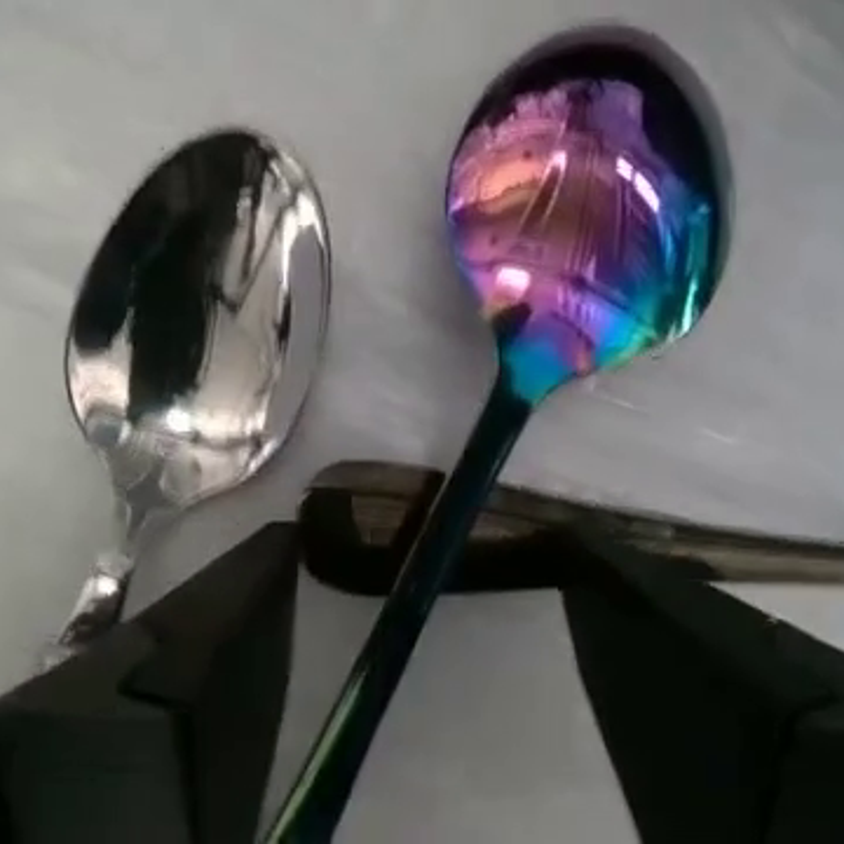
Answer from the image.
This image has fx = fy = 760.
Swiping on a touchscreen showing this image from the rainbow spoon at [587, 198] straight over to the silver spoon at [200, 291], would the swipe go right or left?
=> left
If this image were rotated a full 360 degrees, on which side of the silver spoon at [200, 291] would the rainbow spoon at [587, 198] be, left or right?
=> right
